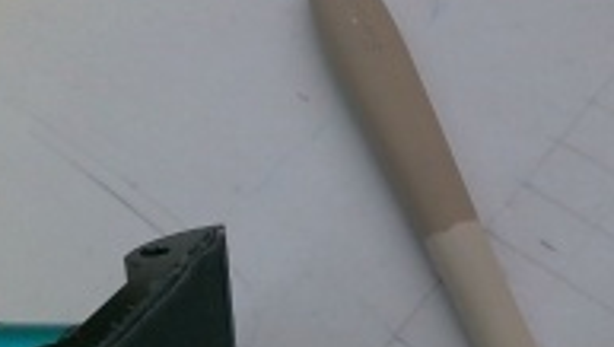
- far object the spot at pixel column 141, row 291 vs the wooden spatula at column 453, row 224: The wooden spatula at column 453, row 224
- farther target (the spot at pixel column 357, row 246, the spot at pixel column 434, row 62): The spot at pixel column 434, row 62
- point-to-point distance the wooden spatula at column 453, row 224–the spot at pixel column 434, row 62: 7.0 cm
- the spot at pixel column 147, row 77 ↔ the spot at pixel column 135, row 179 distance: 4.0 cm
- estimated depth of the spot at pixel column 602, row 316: 16.4 cm
